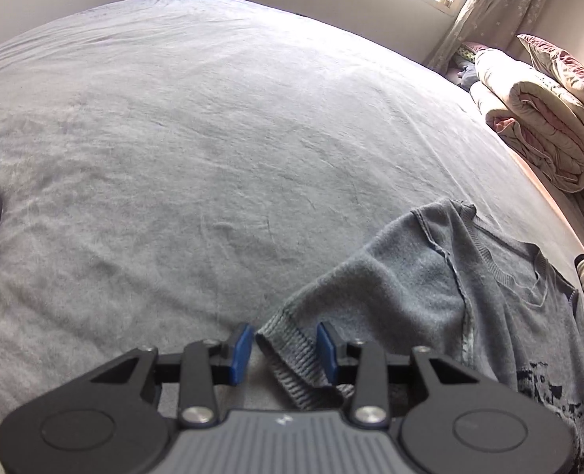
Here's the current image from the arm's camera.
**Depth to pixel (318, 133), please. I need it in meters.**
Maybe 0.32 meters.

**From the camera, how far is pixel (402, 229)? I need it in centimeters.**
Looks like 24 centimeters.

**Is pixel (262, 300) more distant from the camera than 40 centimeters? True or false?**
False

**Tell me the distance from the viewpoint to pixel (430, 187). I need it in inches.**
Approximately 13 inches.

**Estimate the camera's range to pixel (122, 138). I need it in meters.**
It's about 0.22 meters away.

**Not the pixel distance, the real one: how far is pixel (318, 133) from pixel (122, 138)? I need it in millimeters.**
I'd say 204 millimeters.

